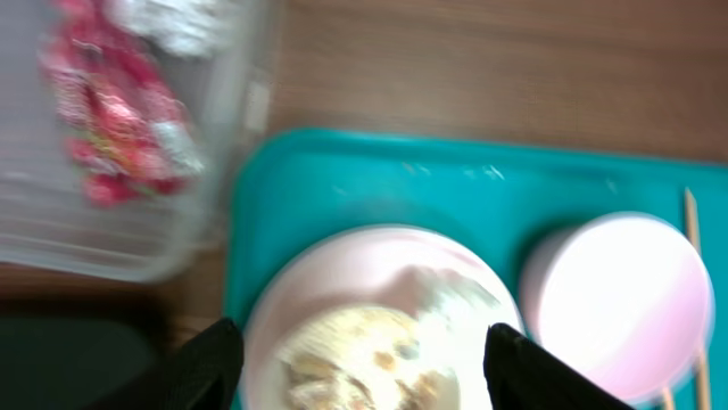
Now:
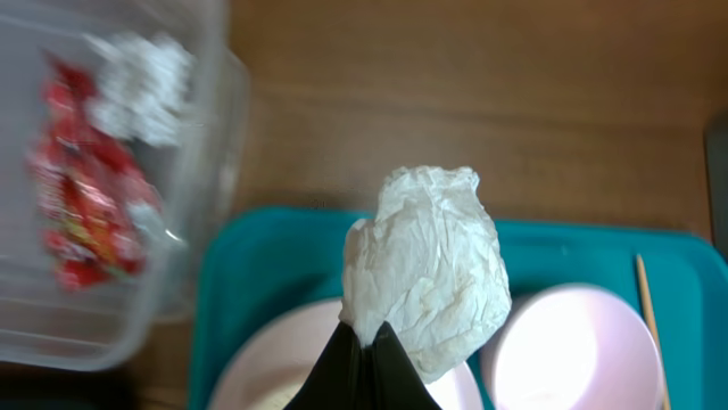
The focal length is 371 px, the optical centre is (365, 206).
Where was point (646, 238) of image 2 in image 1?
[699, 172]
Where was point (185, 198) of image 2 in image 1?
[215, 117]
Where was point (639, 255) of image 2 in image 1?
[688, 188]
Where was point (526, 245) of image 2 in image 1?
[570, 177]
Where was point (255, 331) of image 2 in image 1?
[291, 260]
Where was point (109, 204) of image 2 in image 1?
[135, 117]
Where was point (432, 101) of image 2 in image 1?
[480, 18]
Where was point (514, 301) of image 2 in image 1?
[559, 233]
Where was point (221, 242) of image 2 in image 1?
[255, 163]
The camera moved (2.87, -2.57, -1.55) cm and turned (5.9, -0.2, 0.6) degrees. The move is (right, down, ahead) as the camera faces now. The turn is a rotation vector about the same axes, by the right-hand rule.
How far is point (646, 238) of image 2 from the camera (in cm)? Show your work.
Same point in image 1: (699, 172)
Lens distortion: small
Corrected for the turn = (699, 172) rotated by (-5.9, 0.2, -0.6) degrees = (700, 207)
Shift in x = 700 − 646 = 54 px
Pixels from centre = 700 − 365 = 335 px
Depth = (focal length × move right − pixels from centre × move ahead) ÷ shift = (371 × 2.87 − 335 × (-1.55)) ÷ 54 = (1064.77 − (-519.25)) ÷ 54 = 1584.02 ÷ 54 = 29.3 cm
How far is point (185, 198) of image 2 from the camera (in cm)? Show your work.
Same point in image 1: (215, 117)
Lens distortion: small
Corrected for the turn = (215, 117) rotated by (-5.9, 0.2, -0.6) degrees = (219, 158)
Shift in y = 158 − 198 = -40 px
Pixels from centre = 158 − 206 = -48 px
Depth = (focal length × move down − pixels from centre × move ahead) ÷ shift = (371 × (-2.57) − (-48) × (-1.55)) ÷ (-40) = (-953.47 − 74.4) ÷ (-40) = -1027.87 ÷ (-40) = 25.7 cm
